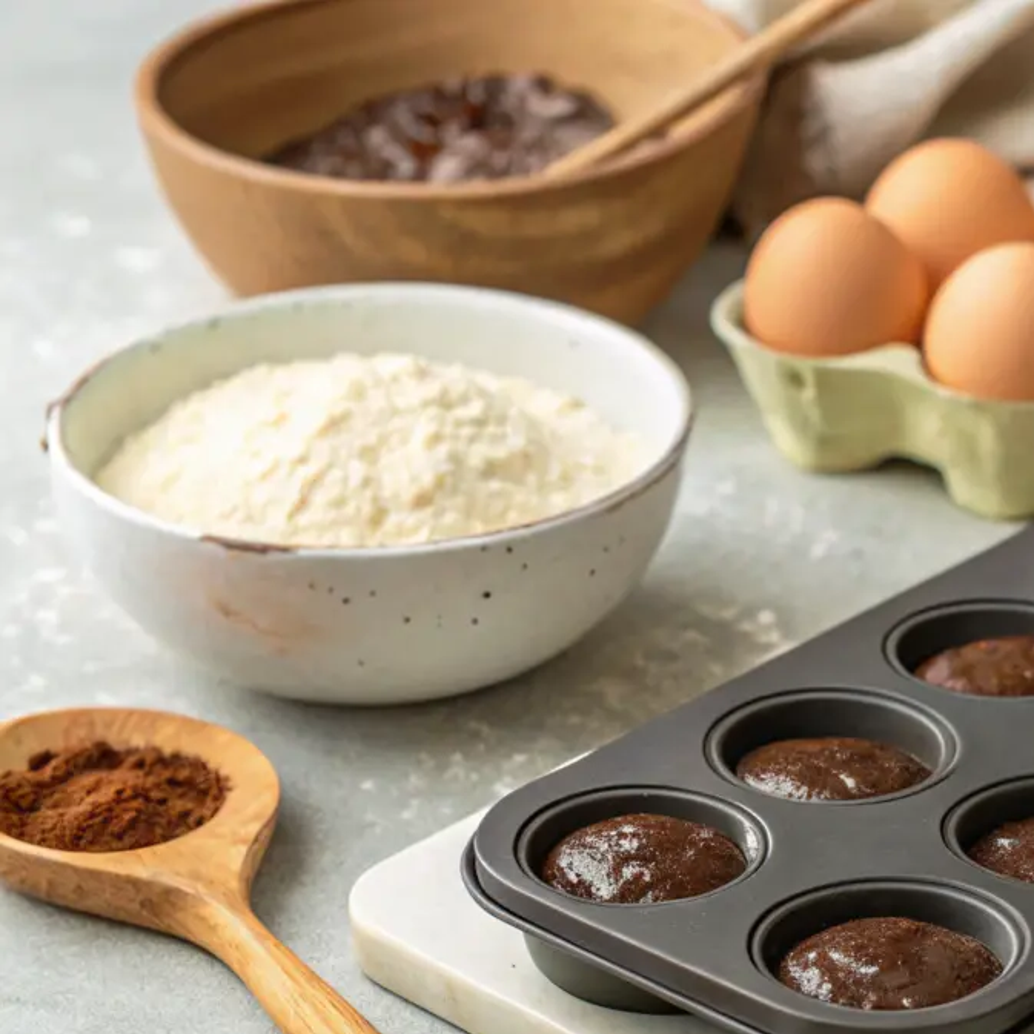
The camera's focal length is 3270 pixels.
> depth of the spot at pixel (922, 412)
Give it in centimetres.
77.6
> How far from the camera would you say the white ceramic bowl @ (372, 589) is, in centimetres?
64.9
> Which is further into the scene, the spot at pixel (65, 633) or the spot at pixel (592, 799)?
spot at pixel (65, 633)
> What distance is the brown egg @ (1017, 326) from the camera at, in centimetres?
75.3
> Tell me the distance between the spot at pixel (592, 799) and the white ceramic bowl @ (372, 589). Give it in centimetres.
7.4
